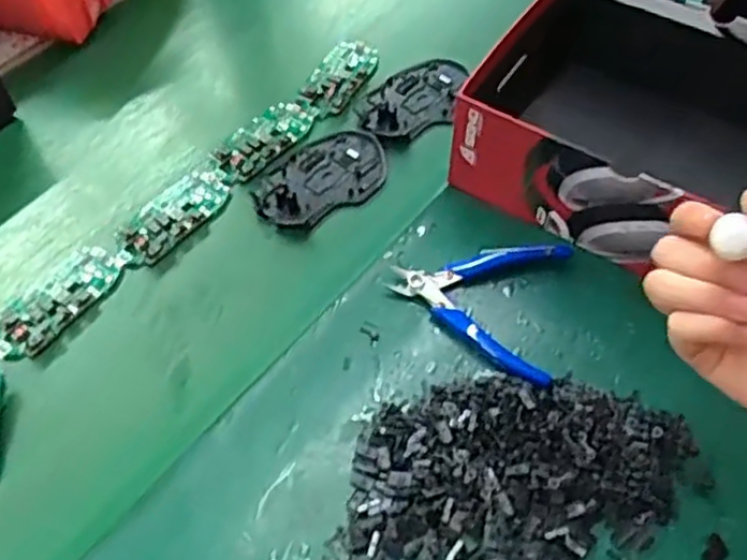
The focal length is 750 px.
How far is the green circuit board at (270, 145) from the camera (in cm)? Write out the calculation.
Edges: (225, 171), (311, 106)
Physical span ≈ 8.9 cm
Span in pixels = √((311 - 225)² + (171 - 106)²) = 108 px
Depth = focal length × physical span / span in pixels = 750 × 8.9 / 108 = 61.8 cm
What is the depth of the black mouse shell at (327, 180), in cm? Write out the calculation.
Edges: (257, 213), (384, 150)
Physical span ≈ 11.2 cm
Span in pixels = √((384 - 257)² + (213 - 150)²) = 142 px
Depth = focal length × physical span / span in pixels = 750 × 11.2 / 142 = 59.2 cm
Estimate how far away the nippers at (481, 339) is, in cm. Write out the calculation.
Edges: (391, 267), (550, 383)
Physical span ≈ 13.3 cm
Span in pixels = √((550 - 391)² + (383 - 267)²) = 197 px
Depth = focal length × physical span / span in pixels = 750 × 13.3 / 197 = 50.6 cm
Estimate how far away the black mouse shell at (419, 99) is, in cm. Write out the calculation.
Edges: (358, 121), (469, 73)
Physical span ≈ 10.4 cm
Span in pixels = √((469 - 358)² + (121 - 73)²) = 121 px
Depth = focal length × physical span / span in pixels = 750 × 10.4 / 121 = 64.5 cm
